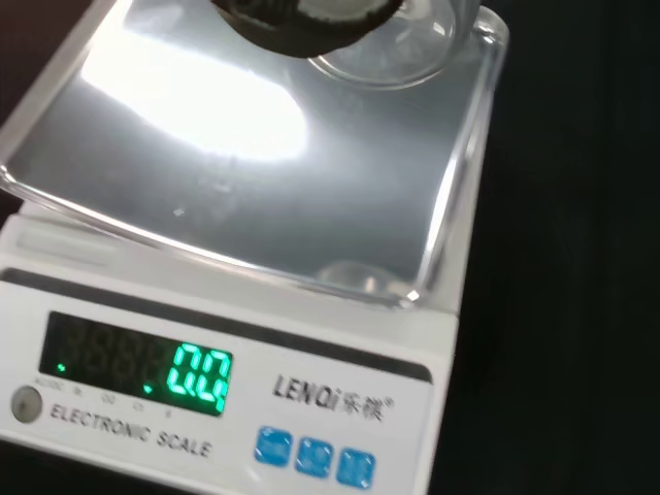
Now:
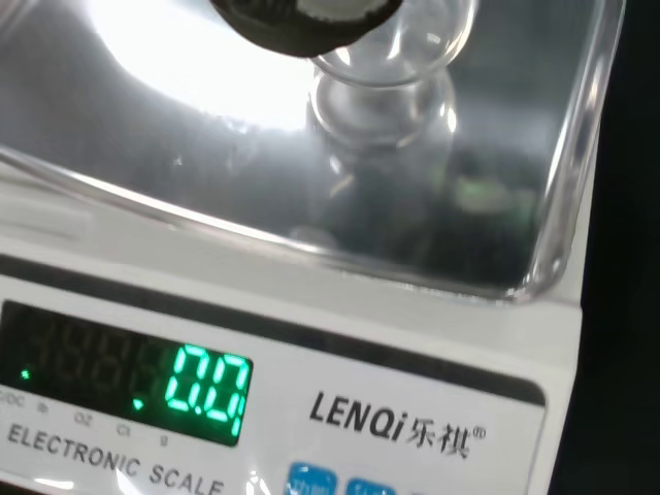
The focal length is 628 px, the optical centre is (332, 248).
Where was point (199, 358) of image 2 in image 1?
[193, 354]
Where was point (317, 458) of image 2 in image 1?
[278, 423]
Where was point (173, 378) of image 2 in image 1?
[174, 369]
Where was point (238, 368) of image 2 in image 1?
[221, 361]
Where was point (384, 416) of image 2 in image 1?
[324, 392]
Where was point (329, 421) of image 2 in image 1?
[287, 396]
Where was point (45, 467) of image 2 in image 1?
[79, 436]
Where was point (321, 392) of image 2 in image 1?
[280, 375]
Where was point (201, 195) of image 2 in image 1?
[196, 236]
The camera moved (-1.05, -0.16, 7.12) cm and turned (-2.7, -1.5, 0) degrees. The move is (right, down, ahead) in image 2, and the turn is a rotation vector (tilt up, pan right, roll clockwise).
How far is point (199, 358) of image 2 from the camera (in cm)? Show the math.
Match in image 1: (193, 354)
Lens distortion: small
Corrected for the turn = (193, 354) rotated by (2.7, 1.5, 0) degrees = (211, 323)
Disparity in y = 323 - 358 = -35 px
Pixels from centre = 323 - 248 = 75 px
Depth = (focal length * move down - pixels from centre * move ahead) / disparity = (628 * (-0.16) - 75 * 7.12) / (-35) = (-100.48 - 534) / (-35) = -634.48 / (-35) = 18.1 cm
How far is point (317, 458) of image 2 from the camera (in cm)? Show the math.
Match in image 1: (278, 423)
Lens distortion: small
Corrected for the turn = (278, 423) rotated by (2.7, 1.5, 0) degrees = (295, 391)
Disparity in y = 391 - 458 = -67 px
Pixels from centre = 391 - 248 = 143 px
Depth = (focal length * move down - pixels from centre * move ahead) / disparity = (628 * (-0.16) - 143 * 7.12) / (-67) = (-100.48 - 1018.16) / (-67) = -1118.64 / (-67) = 16.7 cm
